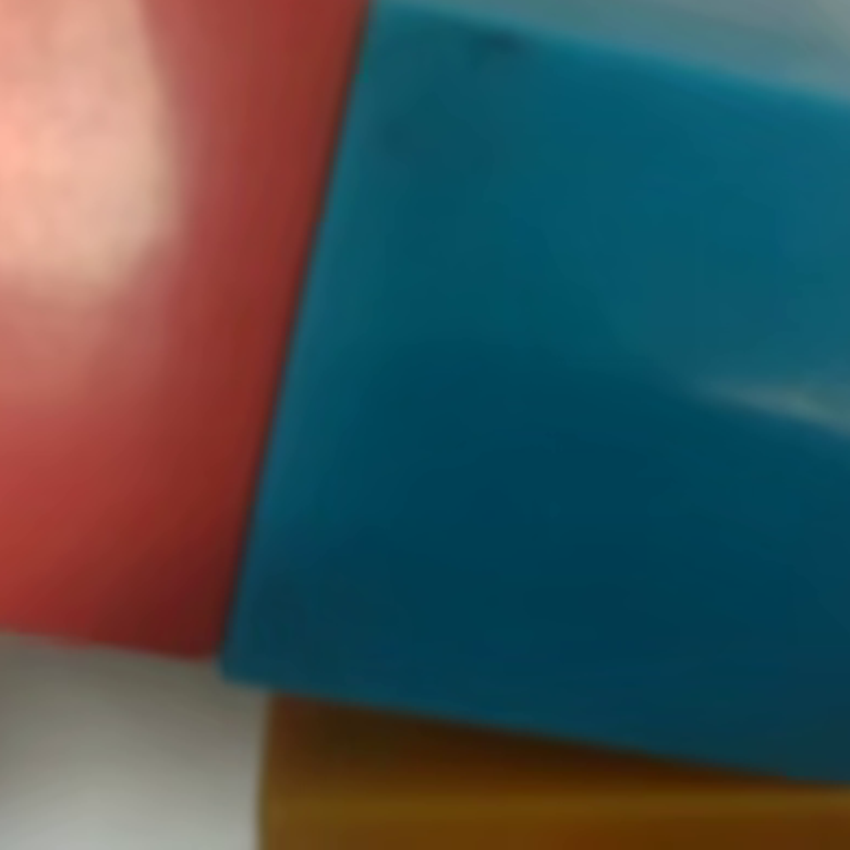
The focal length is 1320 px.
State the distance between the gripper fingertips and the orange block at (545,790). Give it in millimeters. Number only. 29
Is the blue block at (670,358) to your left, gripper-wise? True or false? False.
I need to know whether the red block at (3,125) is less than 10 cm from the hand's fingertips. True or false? True.
